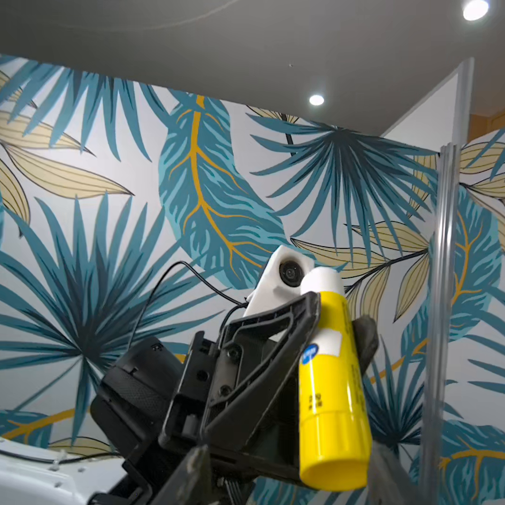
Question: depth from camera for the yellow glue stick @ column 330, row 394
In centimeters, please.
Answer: roughly 11.2 cm

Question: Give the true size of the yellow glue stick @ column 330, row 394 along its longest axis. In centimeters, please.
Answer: roughly 8.9 cm

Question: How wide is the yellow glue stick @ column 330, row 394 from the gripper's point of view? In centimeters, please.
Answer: roughly 2.3 cm

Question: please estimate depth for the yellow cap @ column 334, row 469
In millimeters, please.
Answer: roughly 102 mm

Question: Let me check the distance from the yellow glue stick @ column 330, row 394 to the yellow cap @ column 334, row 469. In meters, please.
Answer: roughly 0.021 m

